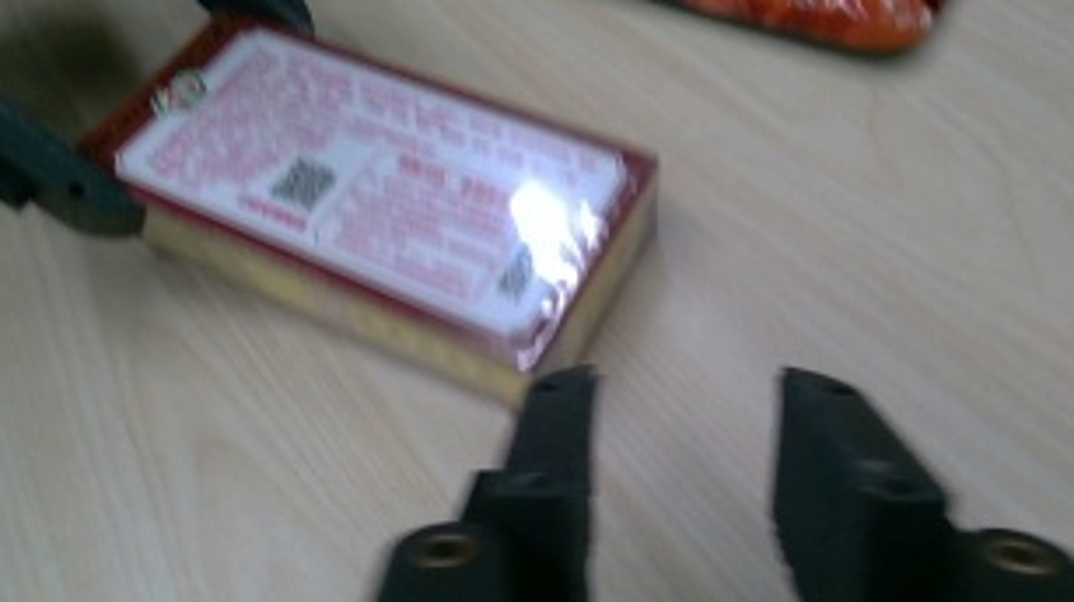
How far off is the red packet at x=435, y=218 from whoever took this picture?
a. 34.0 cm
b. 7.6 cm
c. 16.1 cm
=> c
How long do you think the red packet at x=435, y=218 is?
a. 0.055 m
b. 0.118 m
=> b
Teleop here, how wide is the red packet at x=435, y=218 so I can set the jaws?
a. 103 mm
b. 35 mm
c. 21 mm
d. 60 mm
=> d
